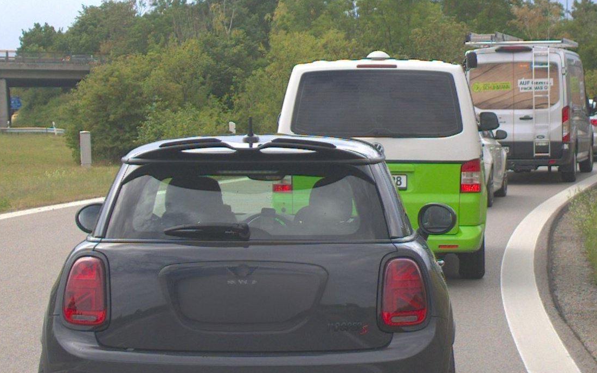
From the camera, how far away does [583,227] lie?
23.7 metres

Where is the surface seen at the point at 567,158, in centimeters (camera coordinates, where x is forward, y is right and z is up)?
(3295, 477, 50)

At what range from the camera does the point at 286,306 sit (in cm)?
730

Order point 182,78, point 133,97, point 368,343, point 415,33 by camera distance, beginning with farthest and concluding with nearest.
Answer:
point 415,33, point 182,78, point 133,97, point 368,343

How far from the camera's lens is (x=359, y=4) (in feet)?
258

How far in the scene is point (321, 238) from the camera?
23.9ft

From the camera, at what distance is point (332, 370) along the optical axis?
7.25 m

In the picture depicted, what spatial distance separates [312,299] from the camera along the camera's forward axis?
7.29 meters

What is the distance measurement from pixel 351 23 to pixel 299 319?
71041mm

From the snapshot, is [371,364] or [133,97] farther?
[133,97]

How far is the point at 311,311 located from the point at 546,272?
33.2 feet

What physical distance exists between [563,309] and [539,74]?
62.3 feet

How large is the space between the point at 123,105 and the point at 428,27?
54.0 feet

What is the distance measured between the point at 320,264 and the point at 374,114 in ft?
35.4

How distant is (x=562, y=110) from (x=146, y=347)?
26.2 meters

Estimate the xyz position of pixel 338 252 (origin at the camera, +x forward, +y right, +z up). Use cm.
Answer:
(726, 16, -26)

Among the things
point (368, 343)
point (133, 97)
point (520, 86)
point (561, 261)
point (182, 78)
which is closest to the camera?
point (368, 343)

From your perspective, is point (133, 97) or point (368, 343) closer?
point (368, 343)

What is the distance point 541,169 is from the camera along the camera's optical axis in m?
34.1

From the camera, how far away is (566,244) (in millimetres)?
20869

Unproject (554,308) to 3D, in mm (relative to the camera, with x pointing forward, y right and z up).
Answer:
(14288, 1969, -927)

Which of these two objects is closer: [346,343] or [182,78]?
[346,343]

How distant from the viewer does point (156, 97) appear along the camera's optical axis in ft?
219
